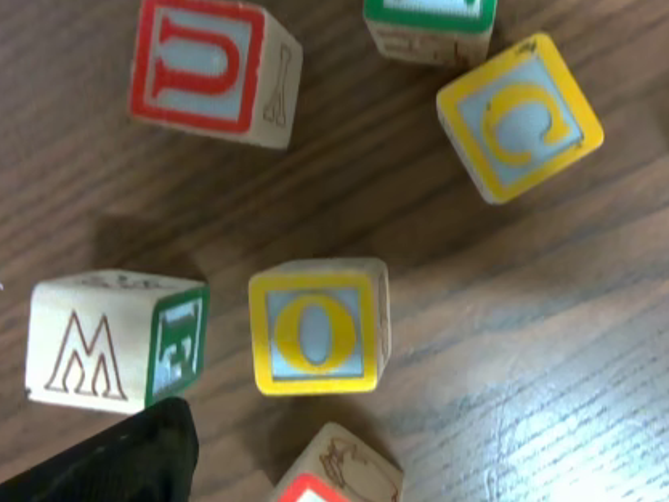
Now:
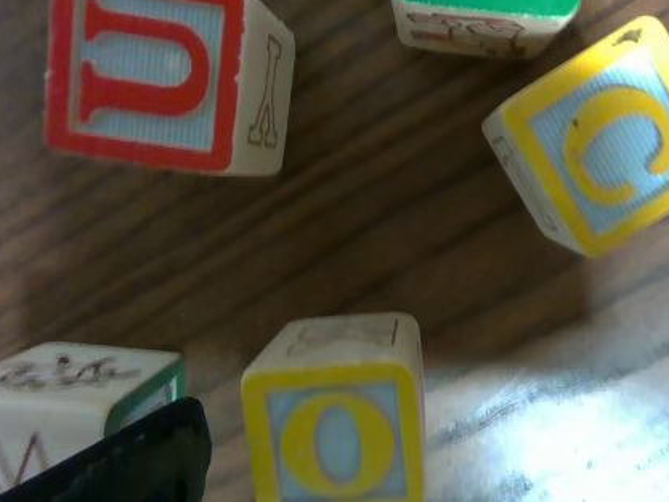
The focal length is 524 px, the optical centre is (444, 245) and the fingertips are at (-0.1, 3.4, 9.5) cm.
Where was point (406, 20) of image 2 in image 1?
[378, 36]
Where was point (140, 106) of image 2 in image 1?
[192, 88]
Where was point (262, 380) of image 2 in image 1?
[263, 282]
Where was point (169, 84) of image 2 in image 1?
[212, 73]
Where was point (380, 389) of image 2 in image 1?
[347, 293]
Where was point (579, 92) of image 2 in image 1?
[492, 84]
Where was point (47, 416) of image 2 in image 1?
[112, 304]
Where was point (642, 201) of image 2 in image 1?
[538, 163]
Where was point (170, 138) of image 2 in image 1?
[211, 111]
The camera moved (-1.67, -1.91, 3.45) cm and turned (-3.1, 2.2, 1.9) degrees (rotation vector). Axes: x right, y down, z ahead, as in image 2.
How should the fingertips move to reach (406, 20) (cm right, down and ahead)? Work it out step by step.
In image 1: (378, 36)
Lens distortion: small
Without the rotation = (378, 36) rotated by (3.1, -2.2, -1.9) degrees = (348, 4)
Shift in x = 348 − 406 = -58 px
Pixels from centre = 348 − 444 = -96 px
Depth = (focal length × move right − pixels from centre × move ahead) / shift = (524 × (-1.67) − (-96) × 3.45) / (-58) = (-875.08 − (-331.2)) / (-58) = -543.88 / (-58) = 9.4 cm
Right of the camera = (x − centre x) × depth / focal length = (406 − 444) × 9.4 / 524 = -0.7 cm
Down from the camera = (y − centre y) × depth / focal length = (20 − 245) × 9.4 / 524 = -4.0 cm
From the fingertips = (right, down, depth) − fingertips = (-0.7, -4.0, 9.4) − (-0.1, 3.4, 9.5) = (-0.6, -7.4, -0.1) cm
Would the fingertips close on that exact spot? no
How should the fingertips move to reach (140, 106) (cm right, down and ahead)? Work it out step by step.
In image 1: (192, 88)
Lens distortion: small
Without the rotation = (192, 88) rotated by (3.1, -2.2, -1.9) degrees = (156, 62)
Shift in y = 62 − 106 = -44 px
Pixels from centre = 62 − 245 = -183 px
Depth = (focal length × move down − pixels from centre × move ahead) / shift = (524 × (-1.91) − (-183) × 3.45) / (-44) = (-1000.84 − (-631.35)) / (-44) = -369.49 / (-44) = 8.4 cm
Right of the camera = (x − centre x) × depth / focal length = (140 − 444) × 8.4 / 524 = -4.9 cm
Down from the camera = (y − centre y) × depth / focal length = (106 − 245) × 8.4 / 524 = -2.2 cm
From the fingertips = (right, down, depth) − fingertips = (-4.9, -2.2, 8.4) − (-0.1, 3.4, 9.5) = (-4.8, -5.6, -1.1) cm
Would the fingertips close on that exact spot? no
